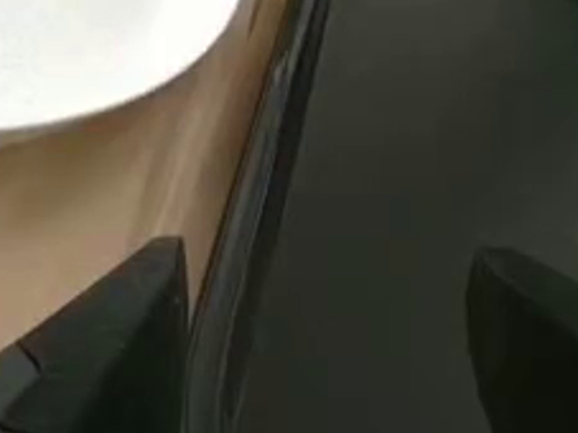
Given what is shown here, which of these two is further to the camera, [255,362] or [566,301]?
[255,362]

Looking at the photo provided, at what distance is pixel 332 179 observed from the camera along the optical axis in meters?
0.236

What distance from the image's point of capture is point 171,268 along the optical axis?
95 millimetres

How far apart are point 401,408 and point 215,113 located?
0.292 feet

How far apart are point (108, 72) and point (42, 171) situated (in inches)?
1.36

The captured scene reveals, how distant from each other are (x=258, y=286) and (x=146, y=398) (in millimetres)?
116

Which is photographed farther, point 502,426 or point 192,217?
point 192,217

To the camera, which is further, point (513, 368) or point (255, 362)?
point (255, 362)

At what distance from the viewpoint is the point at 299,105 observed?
239 mm

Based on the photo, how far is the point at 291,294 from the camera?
0.672 ft

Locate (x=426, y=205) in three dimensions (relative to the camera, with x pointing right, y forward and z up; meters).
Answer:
(0.041, 0.251, 0.004)

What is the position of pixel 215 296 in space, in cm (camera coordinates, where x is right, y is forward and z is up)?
(-1.6, 18.3, -1.7)

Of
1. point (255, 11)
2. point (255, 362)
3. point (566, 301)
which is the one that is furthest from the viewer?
point (255, 11)

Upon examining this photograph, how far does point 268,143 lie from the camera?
216 mm

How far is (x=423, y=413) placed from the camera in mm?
206

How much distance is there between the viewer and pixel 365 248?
227mm

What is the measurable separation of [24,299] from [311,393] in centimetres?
6.7

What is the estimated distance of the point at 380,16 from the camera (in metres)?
0.294

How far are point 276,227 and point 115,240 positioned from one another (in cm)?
4.4

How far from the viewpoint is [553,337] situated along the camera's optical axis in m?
0.083

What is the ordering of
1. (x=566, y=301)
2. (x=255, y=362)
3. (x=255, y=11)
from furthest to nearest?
(x=255, y=11), (x=255, y=362), (x=566, y=301)

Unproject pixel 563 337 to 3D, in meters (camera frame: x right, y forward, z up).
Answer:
(0.026, 0.081, -0.011)
